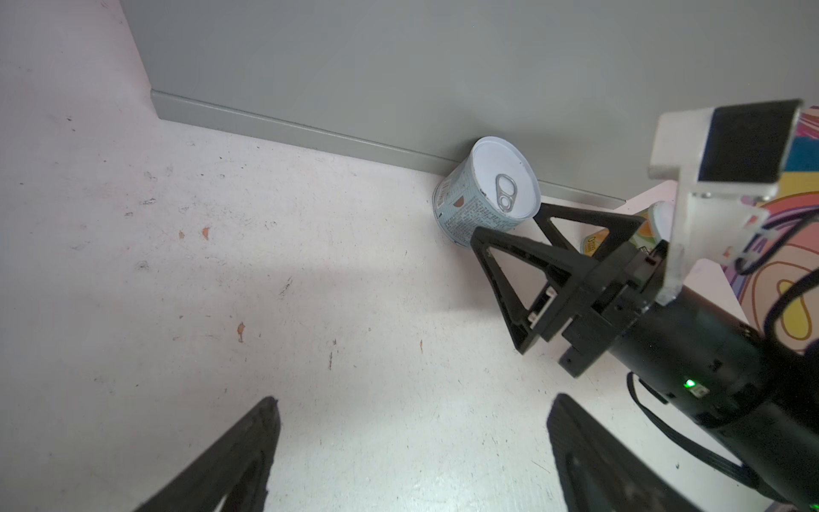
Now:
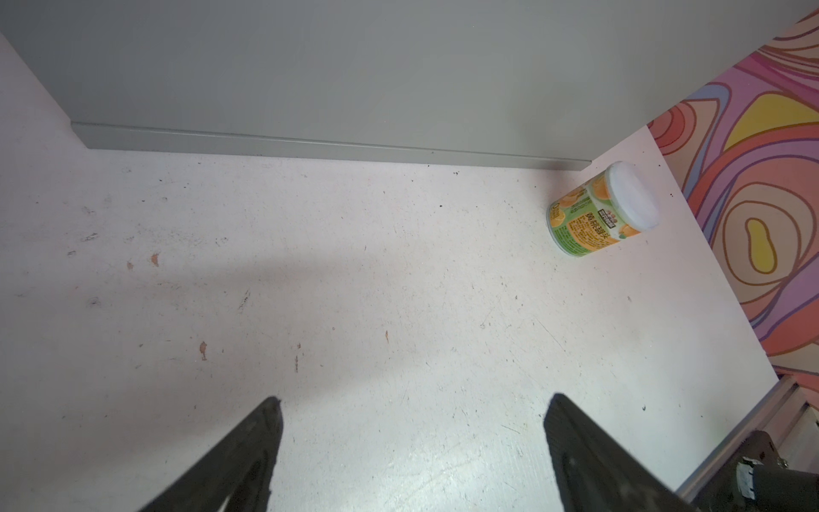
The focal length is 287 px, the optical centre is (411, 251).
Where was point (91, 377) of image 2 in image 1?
[128, 342]
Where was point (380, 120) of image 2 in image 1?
[436, 129]
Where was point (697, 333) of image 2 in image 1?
hidden
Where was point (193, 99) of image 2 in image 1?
[269, 82]
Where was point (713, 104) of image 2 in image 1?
hidden
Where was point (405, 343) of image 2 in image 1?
[439, 356]
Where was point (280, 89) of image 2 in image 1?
[352, 84]
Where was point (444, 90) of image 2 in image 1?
[504, 106]
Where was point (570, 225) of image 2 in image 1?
hidden
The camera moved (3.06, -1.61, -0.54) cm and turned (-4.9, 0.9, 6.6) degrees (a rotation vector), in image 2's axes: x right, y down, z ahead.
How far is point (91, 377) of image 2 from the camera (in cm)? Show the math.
Match in image 1: (128, 342)
Lens distortion: small
With the camera's turn undone = (128, 342) rotated by (4.9, -0.9, -6.6) degrees = (138, 348)
Disparity in x = 138 - 91 = 47 px
Pixels from centre = 138 - 411 = -273 px
Depth = (focal length * move right - pixels from centre * move ahead) / disparity = (287 * 3.06 - (-273) * (-0.54)) / 47 = (878.22 - 147.42) / 47 = 730.8 / 47 = 15.5 cm
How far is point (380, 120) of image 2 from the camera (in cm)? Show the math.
Match in image 1: (436, 129)
Lens distortion: small, but non-square pixels can throw off triangulation
Estimated depth ≈ 23.7 cm
